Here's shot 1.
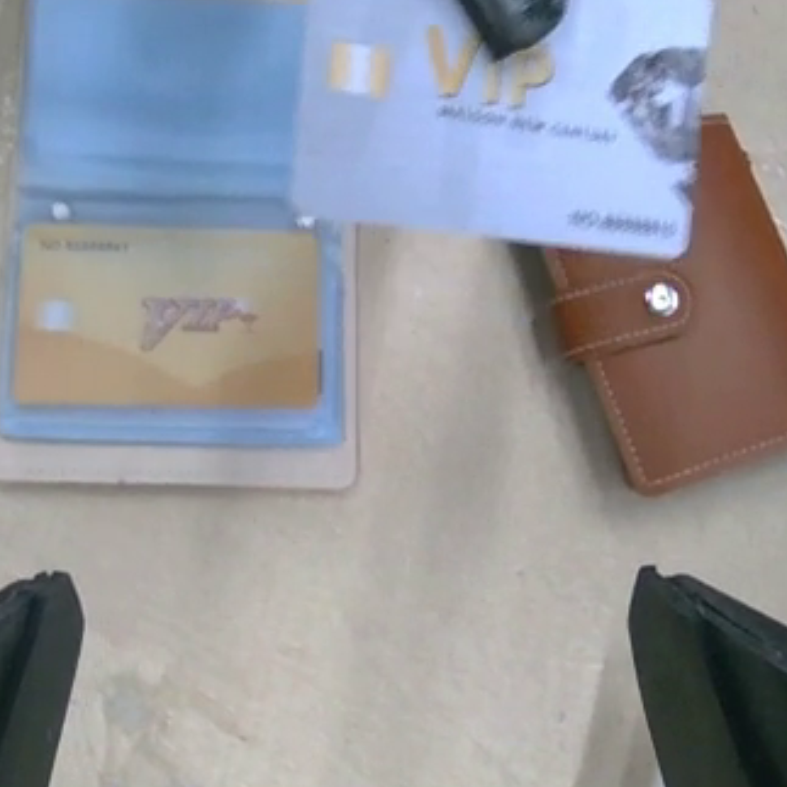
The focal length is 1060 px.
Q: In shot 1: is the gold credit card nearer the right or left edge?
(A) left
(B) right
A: (A)
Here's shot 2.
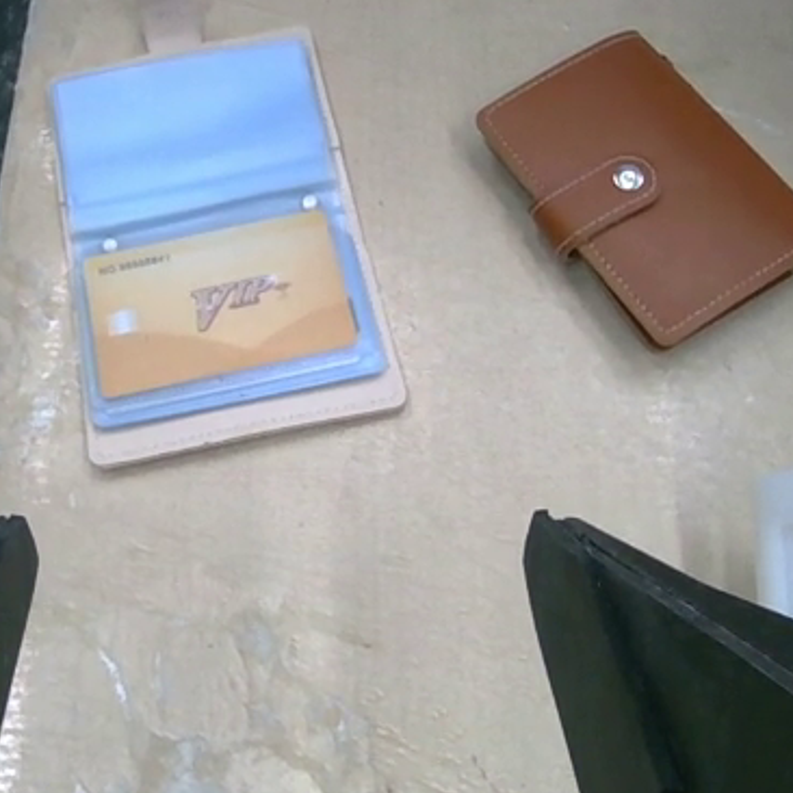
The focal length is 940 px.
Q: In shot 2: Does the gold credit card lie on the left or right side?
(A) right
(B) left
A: (B)
